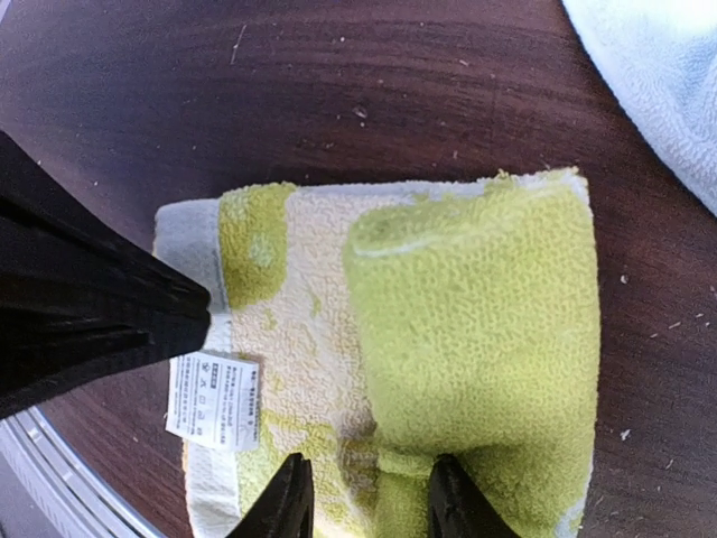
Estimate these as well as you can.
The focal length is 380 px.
Prompt: Taking the point at (517, 191) as the reference, how far behind it is the small white label @ (211, 398) in depth? Measure in metres. Just the number.
Response: 0.042

Prompt: Estimate how far from the lens the point at (617, 418) is. Measure in metres. Just the number.
Response: 0.089

Prompt: Which one is farther, camera-wise: the point at (428, 372) or the point at (496, 98)?
Response: point at (496, 98)

Prompt: Tell me how far it is between the small white label @ (211, 398) and the point at (517, 191). Measure in metres. Just the number.
Response: 0.105

